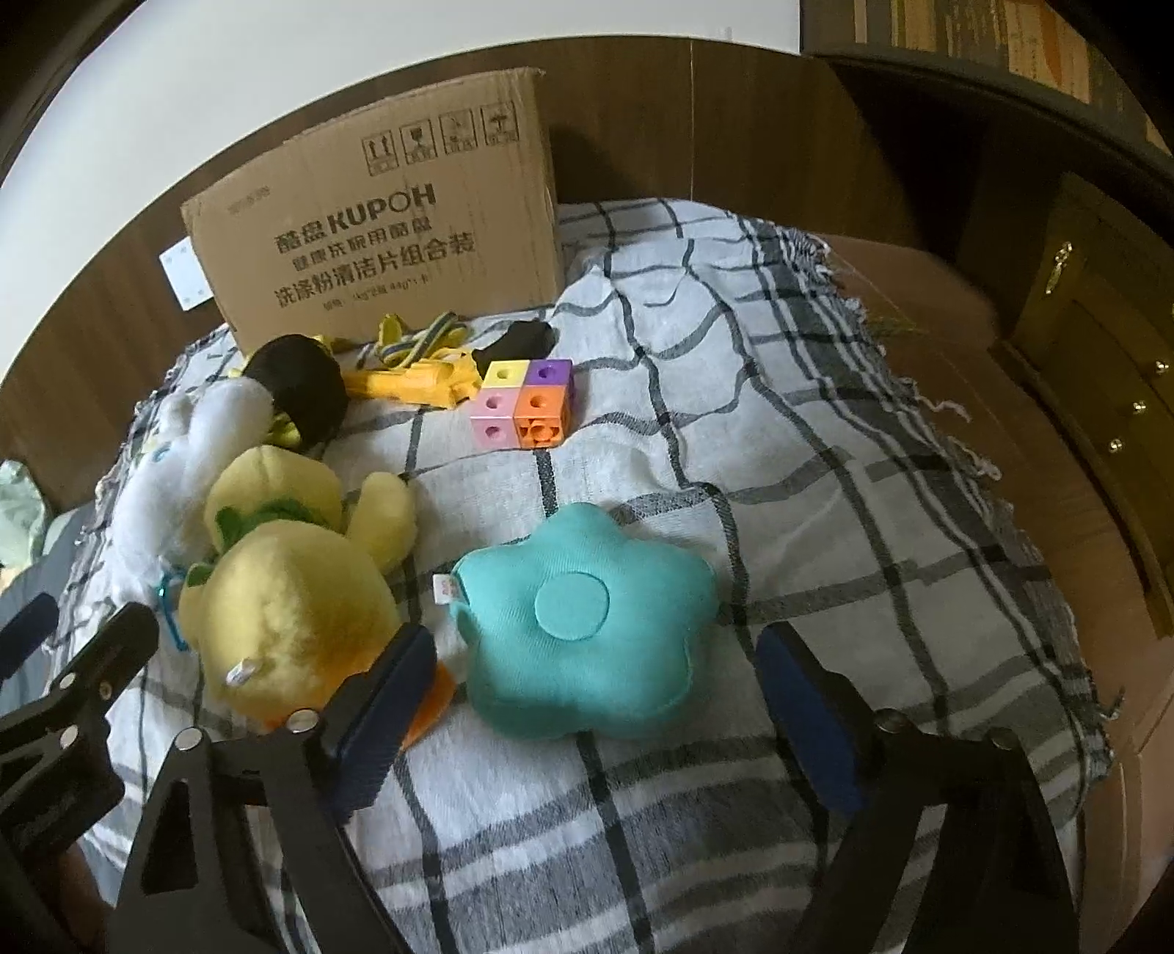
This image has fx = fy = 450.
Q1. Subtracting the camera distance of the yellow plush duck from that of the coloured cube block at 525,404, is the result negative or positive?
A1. positive

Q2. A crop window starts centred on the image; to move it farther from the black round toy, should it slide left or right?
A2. right

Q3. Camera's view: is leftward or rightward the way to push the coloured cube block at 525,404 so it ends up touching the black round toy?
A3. leftward

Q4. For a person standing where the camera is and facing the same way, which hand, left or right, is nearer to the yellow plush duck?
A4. left

